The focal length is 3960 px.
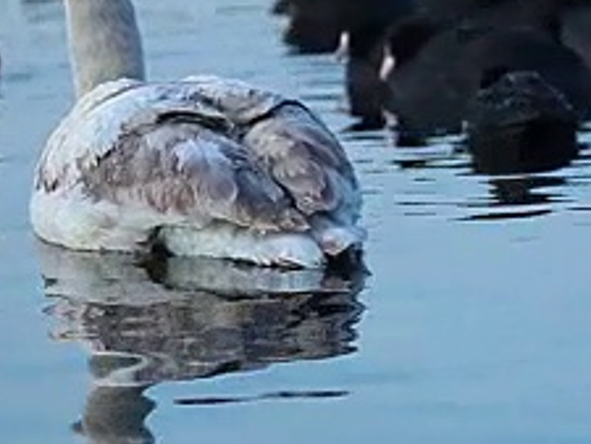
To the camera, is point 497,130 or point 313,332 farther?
point 497,130

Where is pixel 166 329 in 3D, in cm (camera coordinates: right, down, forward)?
(-43, 36, 1319)

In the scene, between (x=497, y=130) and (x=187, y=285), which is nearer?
(x=187, y=285)

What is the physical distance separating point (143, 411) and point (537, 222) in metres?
4.01

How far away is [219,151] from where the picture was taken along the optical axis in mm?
14124

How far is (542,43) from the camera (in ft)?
66.0

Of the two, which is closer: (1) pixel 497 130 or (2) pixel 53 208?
(2) pixel 53 208

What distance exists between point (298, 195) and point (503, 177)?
10.2ft

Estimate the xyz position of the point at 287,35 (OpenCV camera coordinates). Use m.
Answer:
(-0.05, -1.15, 24.41)

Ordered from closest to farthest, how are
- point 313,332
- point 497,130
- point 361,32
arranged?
point 313,332 < point 497,130 < point 361,32

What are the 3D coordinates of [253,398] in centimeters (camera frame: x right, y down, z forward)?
(-13, 53, 1188)

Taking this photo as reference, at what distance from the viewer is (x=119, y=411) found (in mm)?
11787

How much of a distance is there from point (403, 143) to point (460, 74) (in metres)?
1.47

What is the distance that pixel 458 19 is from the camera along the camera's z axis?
22799 mm

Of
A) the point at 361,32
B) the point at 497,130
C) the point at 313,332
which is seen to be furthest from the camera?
the point at 361,32

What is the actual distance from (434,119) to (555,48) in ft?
2.70

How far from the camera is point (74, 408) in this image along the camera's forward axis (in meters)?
11.9

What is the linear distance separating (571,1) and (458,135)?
4.45 metres

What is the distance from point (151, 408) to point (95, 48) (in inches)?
194

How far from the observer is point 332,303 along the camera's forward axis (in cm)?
1349

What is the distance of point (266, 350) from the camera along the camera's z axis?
12.7 m

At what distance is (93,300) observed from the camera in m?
13.9

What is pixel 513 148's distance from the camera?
17.9 m
